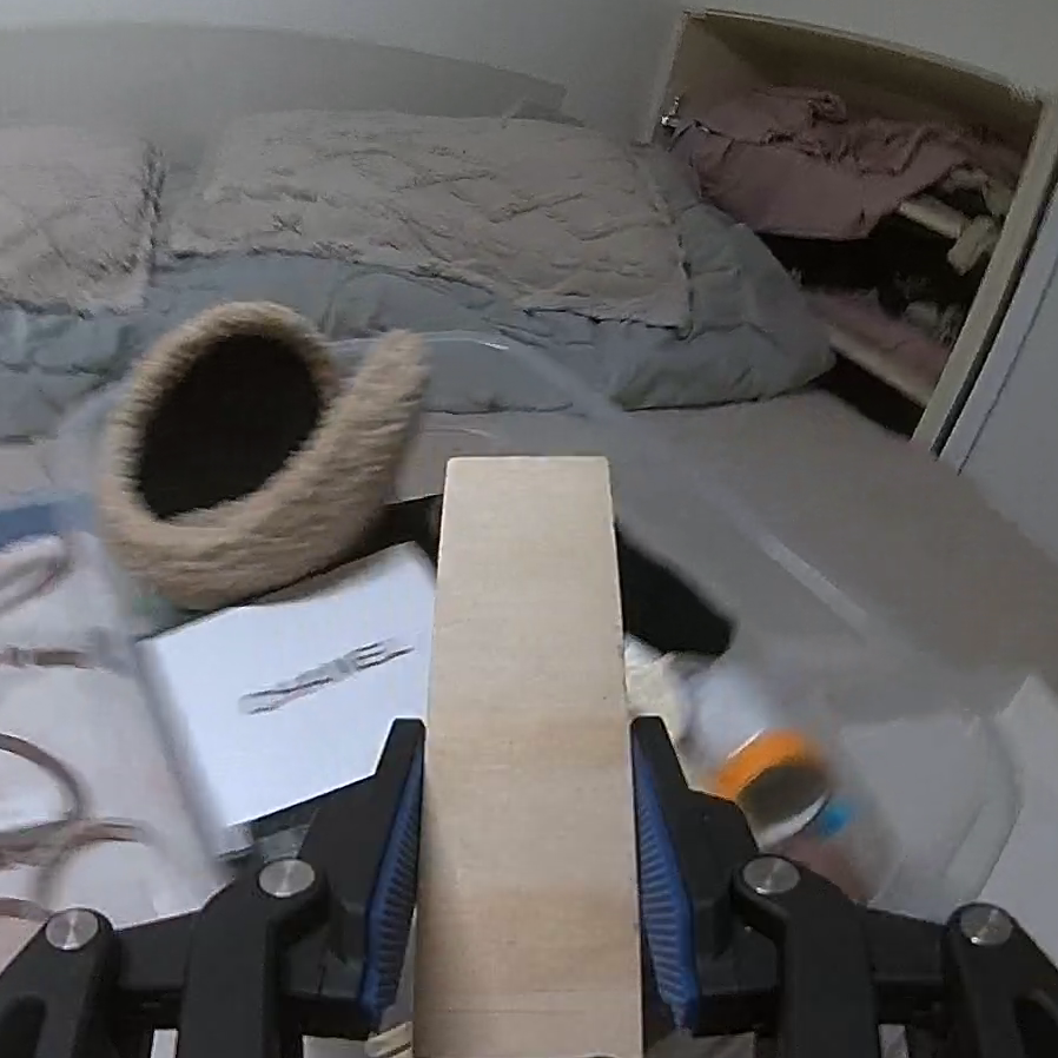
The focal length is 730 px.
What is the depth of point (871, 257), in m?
1.135
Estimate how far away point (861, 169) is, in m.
0.998
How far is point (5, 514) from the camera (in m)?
0.471
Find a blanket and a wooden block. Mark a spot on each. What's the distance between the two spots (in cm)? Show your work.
Blanket: at (543, 213), depth ≈ 87.2 cm
Wooden block: at (530, 1049), depth ≈ 8.2 cm
Difference across the image ≈ 51.6 cm
Depth difference = 87.2 - 8.2 = 79.0 cm
Straight-line distance = √(difference across the image² + depth difference²) = √(51.6² + 79.0²) = 94.4 cm
